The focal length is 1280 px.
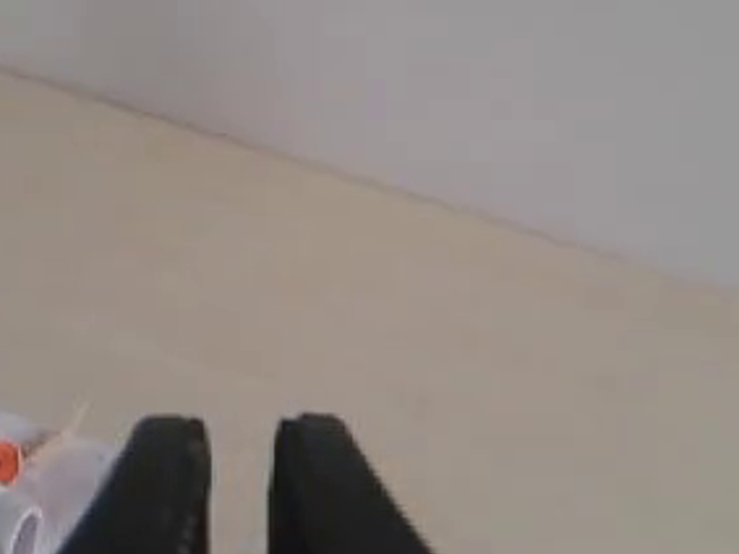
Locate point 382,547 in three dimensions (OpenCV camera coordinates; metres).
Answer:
(0.001, 0.019, 0.094)

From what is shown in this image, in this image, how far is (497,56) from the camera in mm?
611

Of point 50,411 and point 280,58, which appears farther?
point 280,58

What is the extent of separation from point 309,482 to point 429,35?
527 millimetres

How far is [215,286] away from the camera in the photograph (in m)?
0.601

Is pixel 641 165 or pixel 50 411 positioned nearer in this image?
pixel 50 411

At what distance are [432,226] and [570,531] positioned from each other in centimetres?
18.8

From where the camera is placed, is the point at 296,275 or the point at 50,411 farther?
the point at 296,275

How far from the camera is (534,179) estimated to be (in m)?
0.654

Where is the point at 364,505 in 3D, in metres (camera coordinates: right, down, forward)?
(-0.001, 0.017, 0.100)

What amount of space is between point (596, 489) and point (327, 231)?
18.2cm

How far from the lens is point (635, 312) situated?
0.649 m

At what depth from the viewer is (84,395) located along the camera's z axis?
0.536 m

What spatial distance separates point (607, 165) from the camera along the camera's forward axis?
0.637m

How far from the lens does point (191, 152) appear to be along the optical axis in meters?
0.676

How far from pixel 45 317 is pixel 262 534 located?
0.468ft

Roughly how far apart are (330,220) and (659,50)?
0.180m

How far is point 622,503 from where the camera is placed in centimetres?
55.5

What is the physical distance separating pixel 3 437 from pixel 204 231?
6.45 inches

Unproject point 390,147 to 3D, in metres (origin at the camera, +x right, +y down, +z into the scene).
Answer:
(0.011, -0.067, 0.665)

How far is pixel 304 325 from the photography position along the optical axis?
1.948ft
